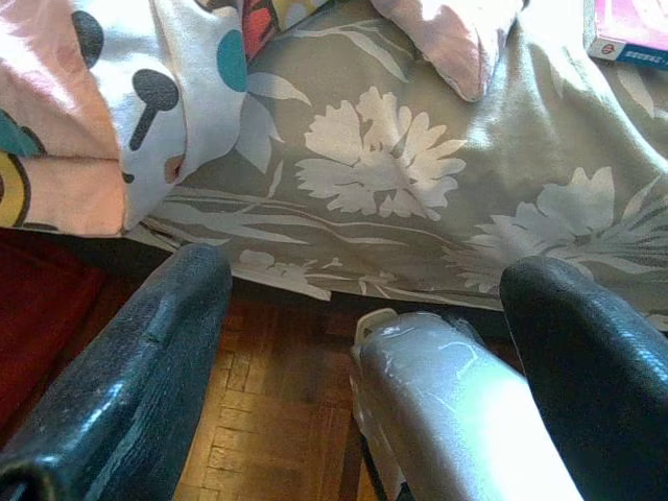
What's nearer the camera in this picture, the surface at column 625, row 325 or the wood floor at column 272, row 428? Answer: surface at column 625, row 325
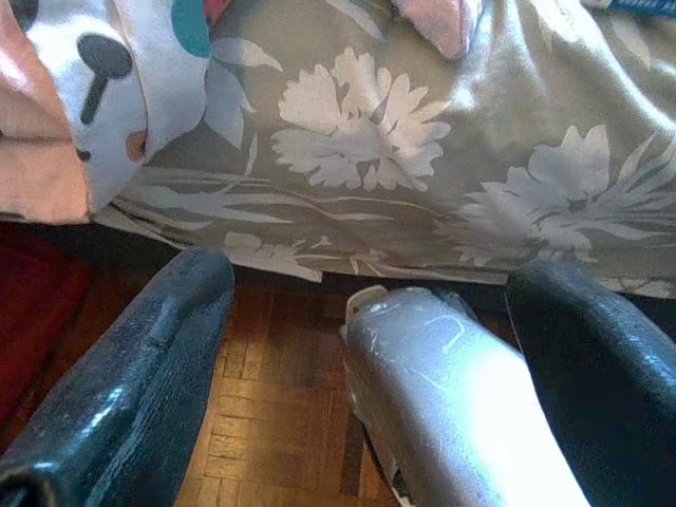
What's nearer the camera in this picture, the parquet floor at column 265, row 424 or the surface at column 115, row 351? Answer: surface at column 115, row 351
